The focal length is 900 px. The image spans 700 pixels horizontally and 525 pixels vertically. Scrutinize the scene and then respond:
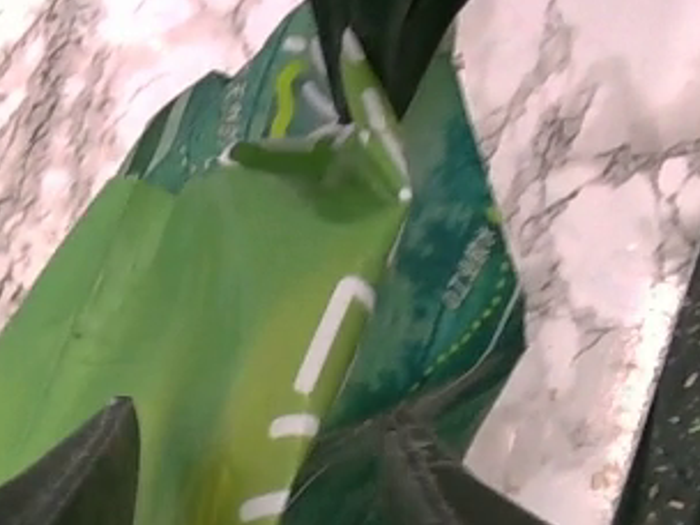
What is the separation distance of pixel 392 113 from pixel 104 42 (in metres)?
0.223

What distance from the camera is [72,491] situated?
105 millimetres

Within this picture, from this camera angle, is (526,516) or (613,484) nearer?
(526,516)

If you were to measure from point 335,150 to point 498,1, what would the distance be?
22.7 centimetres

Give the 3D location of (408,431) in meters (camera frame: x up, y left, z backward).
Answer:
(-0.025, -0.009, -0.135)

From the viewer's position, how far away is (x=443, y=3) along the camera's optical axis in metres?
0.193

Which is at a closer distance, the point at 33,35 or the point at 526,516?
the point at 526,516

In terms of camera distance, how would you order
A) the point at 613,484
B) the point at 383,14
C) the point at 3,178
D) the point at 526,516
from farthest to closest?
the point at 3,178
the point at 613,484
the point at 383,14
the point at 526,516

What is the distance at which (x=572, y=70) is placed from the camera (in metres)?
0.360

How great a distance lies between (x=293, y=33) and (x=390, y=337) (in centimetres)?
7.7

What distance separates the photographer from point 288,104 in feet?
0.668

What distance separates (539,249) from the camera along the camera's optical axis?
1.102 ft

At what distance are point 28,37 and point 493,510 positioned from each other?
0.329 metres

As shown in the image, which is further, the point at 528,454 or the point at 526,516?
the point at 528,454

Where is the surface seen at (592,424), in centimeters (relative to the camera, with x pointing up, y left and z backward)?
(-5.6, -8.4, -31.4)

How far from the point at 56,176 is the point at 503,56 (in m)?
0.181

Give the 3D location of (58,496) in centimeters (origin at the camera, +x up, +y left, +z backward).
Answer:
(-2.7, 3.4, -10.3)

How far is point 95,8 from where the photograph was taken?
1.223ft

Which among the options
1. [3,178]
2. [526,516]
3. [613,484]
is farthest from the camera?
[3,178]

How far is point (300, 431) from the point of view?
0.433 feet

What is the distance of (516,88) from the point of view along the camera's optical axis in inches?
14.09

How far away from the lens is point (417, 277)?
213 millimetres
